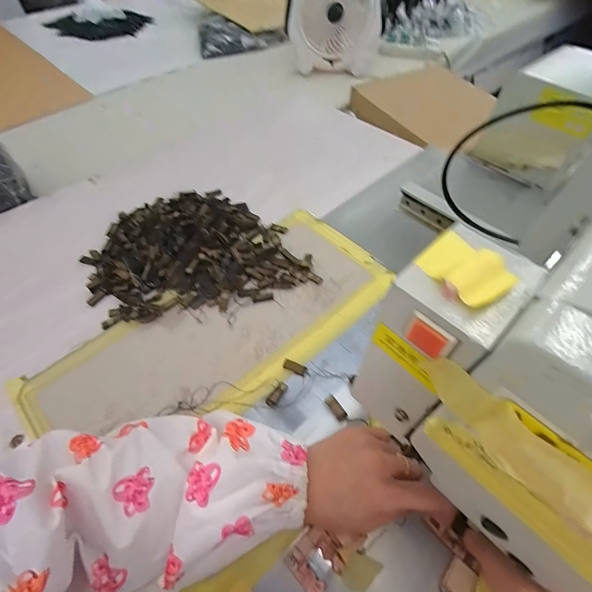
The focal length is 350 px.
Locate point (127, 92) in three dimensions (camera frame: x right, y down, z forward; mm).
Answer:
(-455, -550, 949)

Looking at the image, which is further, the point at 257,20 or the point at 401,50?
the point at 257,20

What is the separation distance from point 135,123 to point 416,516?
3.350 ft

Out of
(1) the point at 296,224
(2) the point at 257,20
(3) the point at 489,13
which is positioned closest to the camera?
(1) the point at 296,224

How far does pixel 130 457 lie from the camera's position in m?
0.261

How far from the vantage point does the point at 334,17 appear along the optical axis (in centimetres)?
88.3

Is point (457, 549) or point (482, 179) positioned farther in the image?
point (482, 179)

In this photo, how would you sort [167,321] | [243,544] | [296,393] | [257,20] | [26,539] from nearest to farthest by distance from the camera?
[26,539] < [243,544] < [296,393] < [167,321] < [257,20]

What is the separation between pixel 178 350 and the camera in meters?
0.392

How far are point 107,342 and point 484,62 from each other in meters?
1.559

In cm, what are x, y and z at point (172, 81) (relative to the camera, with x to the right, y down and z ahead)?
(-36.9, -64.3, 105.2)

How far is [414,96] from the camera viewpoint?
35.04 inches

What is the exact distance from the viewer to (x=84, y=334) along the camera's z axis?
409 mm

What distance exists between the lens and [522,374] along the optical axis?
11.8 cm

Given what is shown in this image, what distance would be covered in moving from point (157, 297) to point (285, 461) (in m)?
0.257

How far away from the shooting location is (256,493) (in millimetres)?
254

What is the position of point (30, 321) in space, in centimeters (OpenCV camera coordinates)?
(-32.0, 3.1, 42.3)

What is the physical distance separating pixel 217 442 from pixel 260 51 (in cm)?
119.1

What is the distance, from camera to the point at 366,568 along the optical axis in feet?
0.903

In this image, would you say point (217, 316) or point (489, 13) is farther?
point (489, 13)

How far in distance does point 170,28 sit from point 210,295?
1.345 meters

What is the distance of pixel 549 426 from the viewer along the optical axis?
0.118 metres

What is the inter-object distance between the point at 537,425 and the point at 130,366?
0.367 metres
